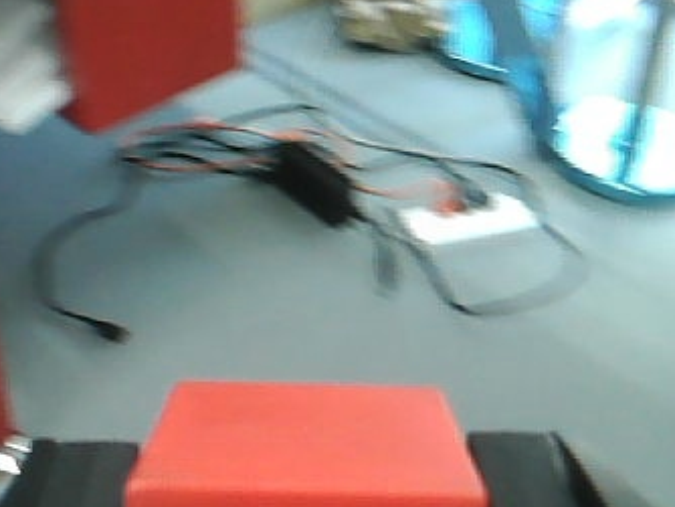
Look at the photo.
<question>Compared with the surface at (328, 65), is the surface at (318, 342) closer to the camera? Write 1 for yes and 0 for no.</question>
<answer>1</answer>
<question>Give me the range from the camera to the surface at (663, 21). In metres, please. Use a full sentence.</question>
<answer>The distance from the camera to the surface at (663, 21) is 1.81m.</answer>
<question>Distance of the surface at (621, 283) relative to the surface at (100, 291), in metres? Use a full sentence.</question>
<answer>As the crow flies, the surface at (100, 291) to the surface at (621, 283) is 0.84m.</answer>
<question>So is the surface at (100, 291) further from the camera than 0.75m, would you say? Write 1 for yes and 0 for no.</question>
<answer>1</answer>
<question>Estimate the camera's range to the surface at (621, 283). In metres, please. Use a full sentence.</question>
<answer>The surface at (621, 283) is at a depth of 1.67m.</answer>
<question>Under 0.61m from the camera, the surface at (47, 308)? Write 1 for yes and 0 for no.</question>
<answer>0</answer>
